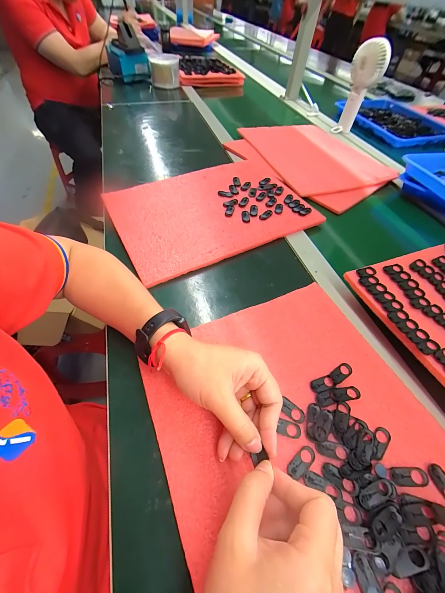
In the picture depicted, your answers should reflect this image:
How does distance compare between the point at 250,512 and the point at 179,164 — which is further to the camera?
the point at 179,164

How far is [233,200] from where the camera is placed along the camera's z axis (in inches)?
18.58

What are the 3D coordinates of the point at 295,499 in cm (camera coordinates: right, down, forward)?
(5.1, 14.2, 17.1)

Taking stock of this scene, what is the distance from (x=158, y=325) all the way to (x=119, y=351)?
0.082 metres

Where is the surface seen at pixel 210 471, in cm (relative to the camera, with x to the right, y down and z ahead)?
(-1.1, 15.8, 22.0)

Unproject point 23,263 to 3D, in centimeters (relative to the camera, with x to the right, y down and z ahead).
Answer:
(-18.7, -3.1, 23.0)

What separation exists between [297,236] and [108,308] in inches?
12.96

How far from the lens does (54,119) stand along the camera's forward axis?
124.5 cm

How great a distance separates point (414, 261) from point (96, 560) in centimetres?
52.2

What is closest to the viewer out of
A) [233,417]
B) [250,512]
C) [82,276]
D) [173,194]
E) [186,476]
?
[250,512]

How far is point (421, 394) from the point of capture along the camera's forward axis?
0.272 m

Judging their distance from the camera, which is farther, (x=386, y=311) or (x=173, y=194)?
(x=173, y=194)

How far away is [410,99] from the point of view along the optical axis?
1069 mm

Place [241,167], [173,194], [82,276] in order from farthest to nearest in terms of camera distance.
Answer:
[241,167] > [173,194] > [82,276]

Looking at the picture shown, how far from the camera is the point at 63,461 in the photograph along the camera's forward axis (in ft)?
0.675

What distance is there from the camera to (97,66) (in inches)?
42.18

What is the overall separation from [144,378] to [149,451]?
0.226ft

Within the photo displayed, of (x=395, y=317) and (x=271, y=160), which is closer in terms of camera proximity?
(x=395, y=317)

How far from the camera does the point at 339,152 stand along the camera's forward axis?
2.212 feet

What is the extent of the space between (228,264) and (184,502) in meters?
0.296

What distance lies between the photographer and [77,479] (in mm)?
218

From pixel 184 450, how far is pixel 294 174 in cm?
55.9

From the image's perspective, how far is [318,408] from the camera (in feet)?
0.830
